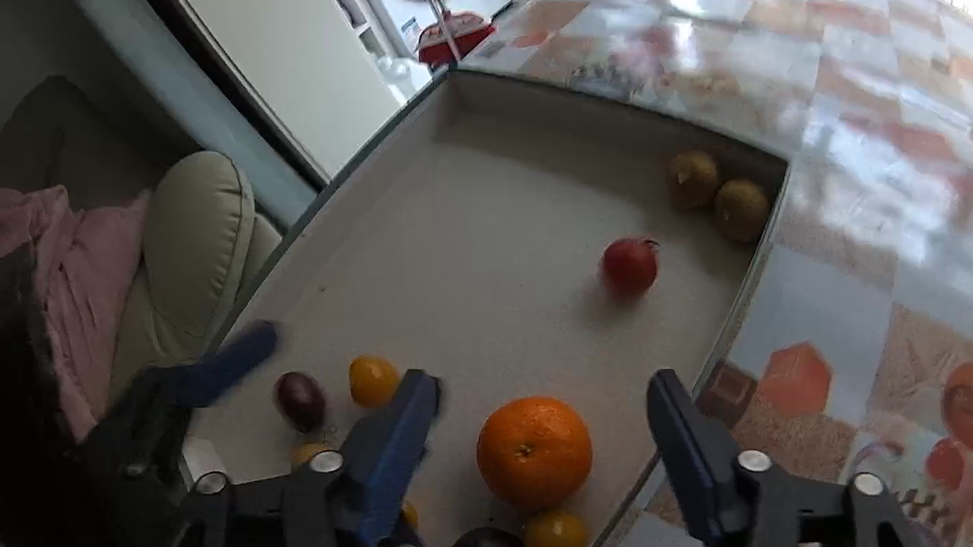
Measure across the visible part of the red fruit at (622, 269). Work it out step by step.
True span: about 2.4 cm
Opposite edges: (600, 269), (658, 269)
Span in the image = 658 - 600 = 58 px
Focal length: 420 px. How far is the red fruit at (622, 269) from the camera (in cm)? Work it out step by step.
Distance from the camera = focal length * true span / span in the image = 420 * 2.4 / 58 = 17.4 cm
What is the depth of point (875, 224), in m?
0.161
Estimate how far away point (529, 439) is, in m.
0.124
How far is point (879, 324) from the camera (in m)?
0.140
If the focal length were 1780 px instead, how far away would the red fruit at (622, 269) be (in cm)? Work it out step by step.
Distance from the camera = focal length * true span / span in the image = 1780 * 2.4 / 58 = 73.7 cm
